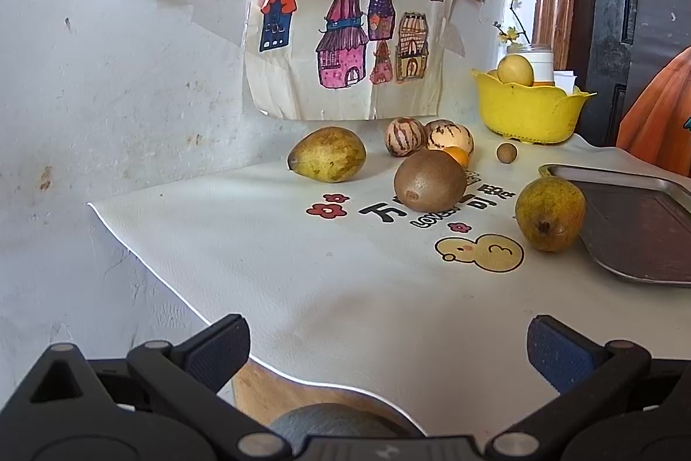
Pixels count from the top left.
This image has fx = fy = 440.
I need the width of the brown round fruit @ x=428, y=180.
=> Approximately 6.1cm.
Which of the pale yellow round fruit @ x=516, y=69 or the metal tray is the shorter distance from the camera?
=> The metal tray.
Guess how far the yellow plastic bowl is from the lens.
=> Approximately 63.7cm.
